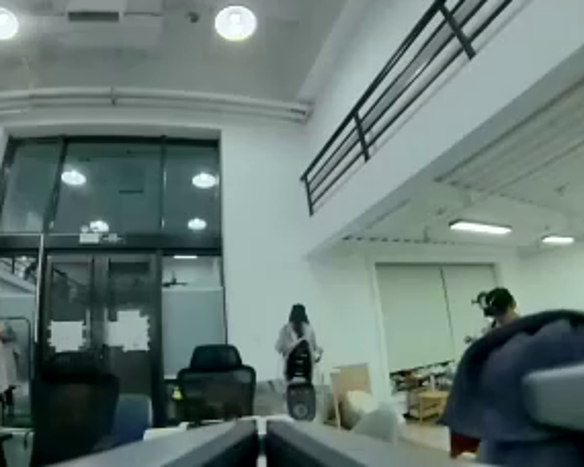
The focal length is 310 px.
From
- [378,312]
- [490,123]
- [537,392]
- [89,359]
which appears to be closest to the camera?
[537,392]

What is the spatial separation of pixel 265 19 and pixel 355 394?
18.233ft

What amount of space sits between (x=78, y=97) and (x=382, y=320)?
577.0 centimetres

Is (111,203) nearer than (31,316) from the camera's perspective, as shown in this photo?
No

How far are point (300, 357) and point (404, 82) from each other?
3005mm

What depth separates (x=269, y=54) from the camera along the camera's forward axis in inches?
190.26

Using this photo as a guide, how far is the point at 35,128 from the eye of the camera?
3.838 metres

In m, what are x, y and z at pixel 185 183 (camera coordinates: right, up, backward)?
(-1.653, 0.812, -4.670)

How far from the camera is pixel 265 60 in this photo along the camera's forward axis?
4926 millimetres

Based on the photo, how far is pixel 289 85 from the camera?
5.178 metres

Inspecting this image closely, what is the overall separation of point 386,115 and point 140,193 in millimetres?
3529

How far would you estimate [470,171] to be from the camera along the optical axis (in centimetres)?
314.3

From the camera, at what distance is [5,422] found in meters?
2.510

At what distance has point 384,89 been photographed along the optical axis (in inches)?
129.94

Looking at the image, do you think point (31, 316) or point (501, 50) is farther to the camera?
point (31, 316)

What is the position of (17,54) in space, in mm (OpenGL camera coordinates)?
(-3950, 2829, -3305)

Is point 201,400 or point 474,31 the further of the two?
point 474,31

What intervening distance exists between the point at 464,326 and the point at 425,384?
1680 mm

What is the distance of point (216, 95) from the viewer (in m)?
4.554

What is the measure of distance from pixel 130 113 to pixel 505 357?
5.339 meters

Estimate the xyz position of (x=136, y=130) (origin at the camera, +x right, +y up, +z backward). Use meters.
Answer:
(-2.435, 1.705, -4.505)

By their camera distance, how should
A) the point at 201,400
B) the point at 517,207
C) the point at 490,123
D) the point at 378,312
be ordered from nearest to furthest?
the point at 201,400
the point at 490,123
the point at 517,207
the point at 378,312

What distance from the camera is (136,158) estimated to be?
454.6 centimetres
